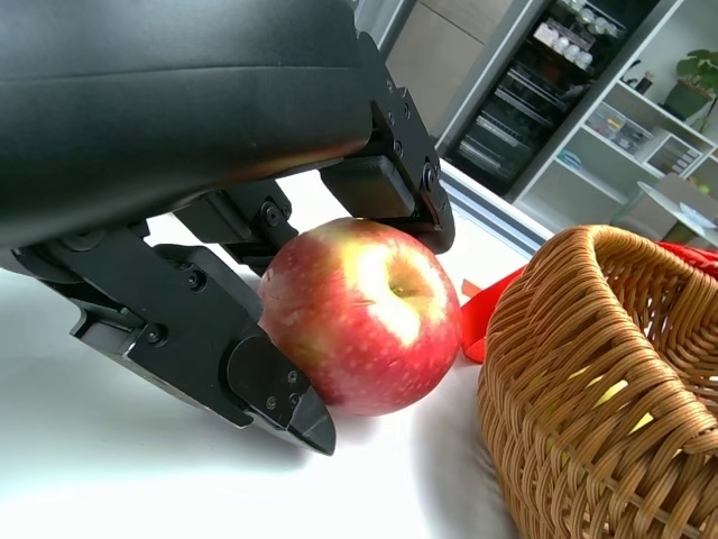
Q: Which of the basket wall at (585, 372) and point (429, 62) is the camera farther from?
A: point (429, 62)
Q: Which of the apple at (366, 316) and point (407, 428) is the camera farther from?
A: point (407, 428)
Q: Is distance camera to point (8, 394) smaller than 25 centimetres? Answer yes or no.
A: yes
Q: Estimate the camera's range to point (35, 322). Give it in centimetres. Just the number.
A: 14.2
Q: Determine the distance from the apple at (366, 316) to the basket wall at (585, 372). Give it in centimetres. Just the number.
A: 7.0
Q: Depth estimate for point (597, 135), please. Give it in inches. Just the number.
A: 126.0
